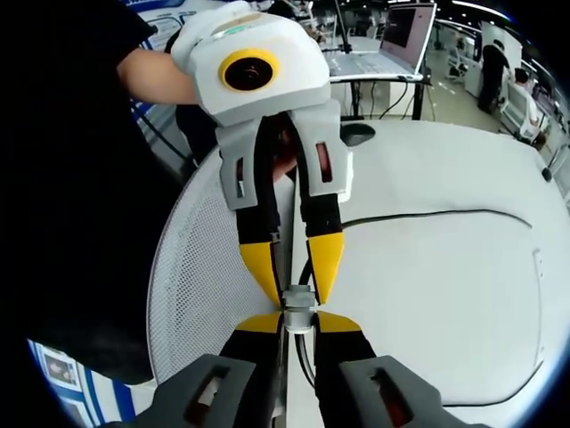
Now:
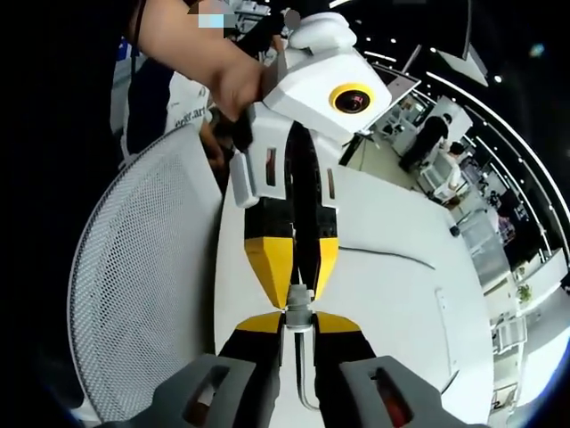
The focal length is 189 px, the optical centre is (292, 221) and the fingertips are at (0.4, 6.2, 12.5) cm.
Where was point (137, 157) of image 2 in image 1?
[191, 180]
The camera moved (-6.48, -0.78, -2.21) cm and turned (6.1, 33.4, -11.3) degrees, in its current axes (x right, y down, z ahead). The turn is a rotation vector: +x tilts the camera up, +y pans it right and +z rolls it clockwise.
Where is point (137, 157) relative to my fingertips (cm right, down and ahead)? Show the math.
In image 1: (191, 180)
Lens distortion: too large to triangulate
Depth by eye ≈ 15.5 cm
Right of the camera ≈ -18.0 cm
Down from the camera ≈ -7.4 cm
Offset = (right, down, depth) − fingertips = (-18.0, -7.4, 15.5) − (0.4, 6.2, 12.5) = (-18.4, -13.6, 3.0) cm
Between the fingers? no
